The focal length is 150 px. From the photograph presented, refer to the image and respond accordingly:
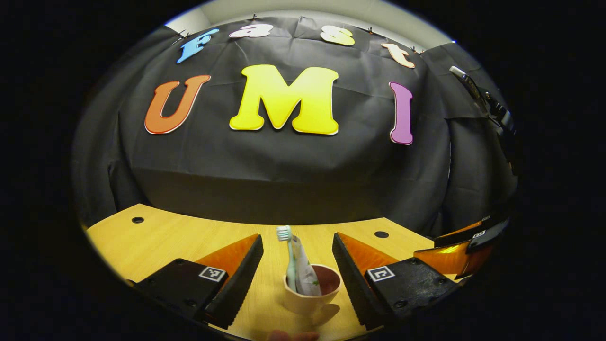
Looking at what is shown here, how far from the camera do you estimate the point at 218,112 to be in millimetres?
382

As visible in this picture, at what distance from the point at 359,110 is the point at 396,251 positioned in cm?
49.4

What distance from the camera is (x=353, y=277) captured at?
6.7cm

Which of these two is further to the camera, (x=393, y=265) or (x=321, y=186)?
(x=321, y=186)

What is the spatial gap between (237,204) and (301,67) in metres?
0.546

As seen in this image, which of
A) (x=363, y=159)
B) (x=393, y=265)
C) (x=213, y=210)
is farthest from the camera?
(x=363, y=159)

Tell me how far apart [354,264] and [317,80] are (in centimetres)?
53.7

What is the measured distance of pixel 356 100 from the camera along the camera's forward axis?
0.438 meters

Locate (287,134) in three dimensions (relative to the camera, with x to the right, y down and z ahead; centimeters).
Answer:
(-4.3, -12.4, 41.5)

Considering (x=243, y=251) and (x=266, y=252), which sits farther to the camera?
(x=266, y=252)

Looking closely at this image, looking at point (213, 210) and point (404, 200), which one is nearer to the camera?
point (213, 210)

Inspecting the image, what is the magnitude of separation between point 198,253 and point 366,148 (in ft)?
1.836

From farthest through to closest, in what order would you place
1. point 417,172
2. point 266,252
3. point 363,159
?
1. point 417,172
2. point 363,159
3. point 266,252

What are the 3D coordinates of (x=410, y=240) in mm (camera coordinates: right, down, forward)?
(315, 225, 308)

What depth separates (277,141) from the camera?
41.0 cm

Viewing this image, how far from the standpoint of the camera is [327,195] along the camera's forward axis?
44.0 cm

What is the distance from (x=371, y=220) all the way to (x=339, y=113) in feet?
1.395

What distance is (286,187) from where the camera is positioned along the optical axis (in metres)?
0.411

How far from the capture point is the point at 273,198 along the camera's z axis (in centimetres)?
40.6

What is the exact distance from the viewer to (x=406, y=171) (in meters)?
0.490

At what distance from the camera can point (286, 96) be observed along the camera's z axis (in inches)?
15.93

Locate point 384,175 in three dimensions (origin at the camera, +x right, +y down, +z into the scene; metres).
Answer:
(0.288, 0.012, 0.473)

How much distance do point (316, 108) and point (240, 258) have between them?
455 millimetres
